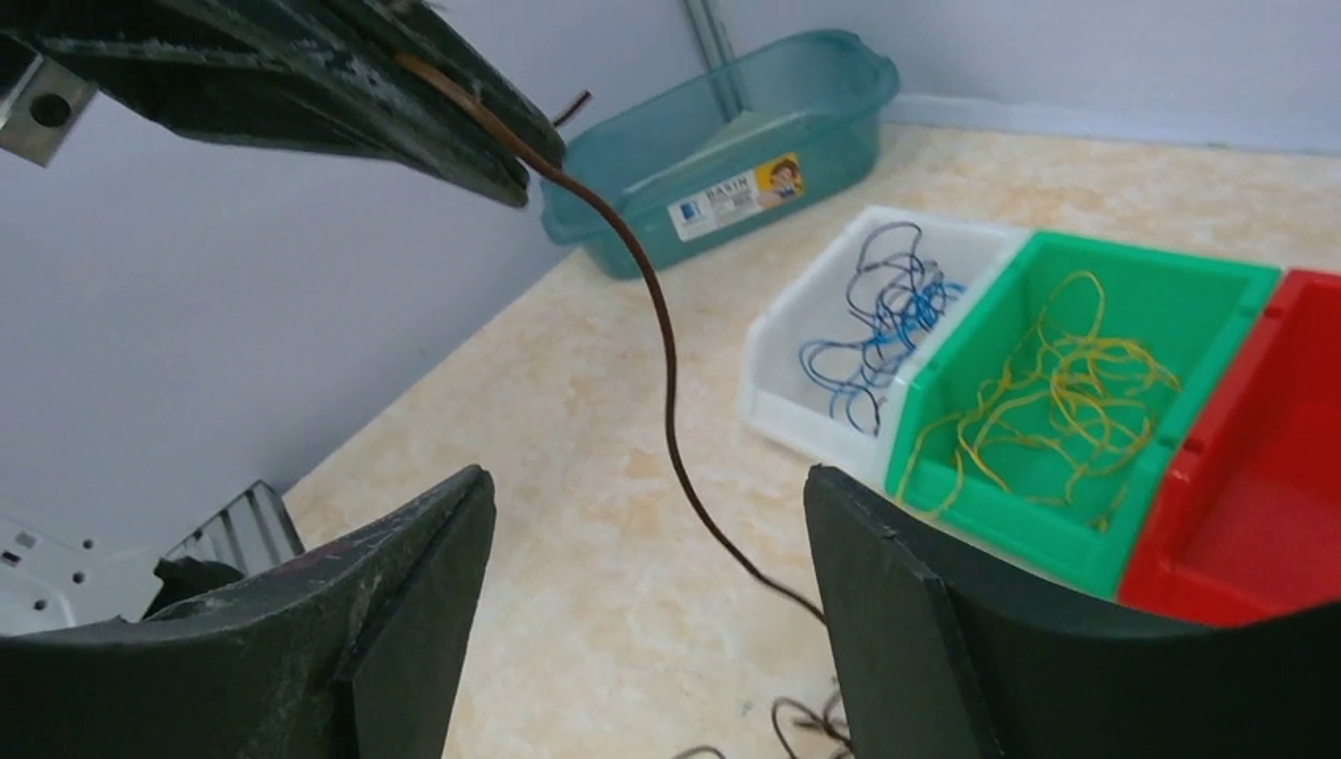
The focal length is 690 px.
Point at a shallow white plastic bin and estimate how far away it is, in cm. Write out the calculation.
Pixel: (965, 249)
Opposite edges: (792, 448), (930, 214)
Span in pixels = √((930 - 792)² + (448 - 214)²) = 272 px
Actual span ≈ 18.7 cm
Distance = focal length × actual span / span in pixels = 690 × 18.7 / 272 = 47.4 cm
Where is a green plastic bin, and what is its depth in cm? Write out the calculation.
Pixel: (1185, 304)
Opposite edges: (964, 321), (1183, 435)
Span in pixels = √((1183 - 964)² + (435 - 321)²) = 247 px
Actual span ≈ 11.9 cm
Distance = focal length × actual span / span in pixels = 690 × 11.9 / 247 = 33.2 cm
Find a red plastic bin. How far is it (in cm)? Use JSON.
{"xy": [1235, 554], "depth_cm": 32.1}
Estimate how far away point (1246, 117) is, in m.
0.518
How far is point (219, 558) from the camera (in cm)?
64.4
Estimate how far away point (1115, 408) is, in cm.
38.6
